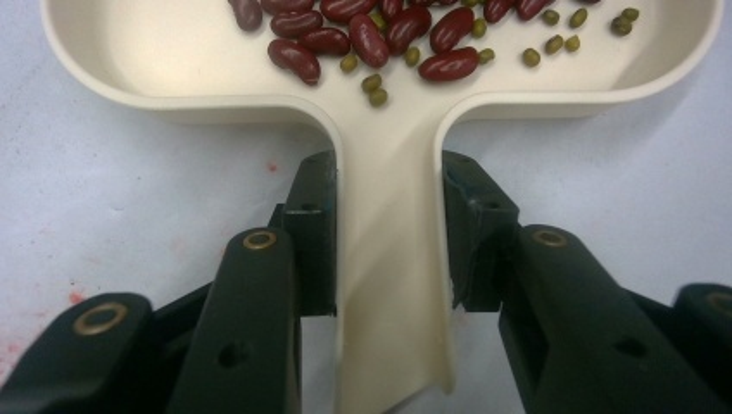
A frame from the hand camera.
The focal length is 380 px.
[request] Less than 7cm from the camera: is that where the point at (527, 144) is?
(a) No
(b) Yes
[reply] (a)
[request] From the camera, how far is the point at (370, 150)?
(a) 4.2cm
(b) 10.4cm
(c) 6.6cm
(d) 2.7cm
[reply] (b)
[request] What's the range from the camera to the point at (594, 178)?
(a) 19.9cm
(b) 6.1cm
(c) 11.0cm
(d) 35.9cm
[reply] (c)
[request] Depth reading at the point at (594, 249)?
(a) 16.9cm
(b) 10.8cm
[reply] (b)
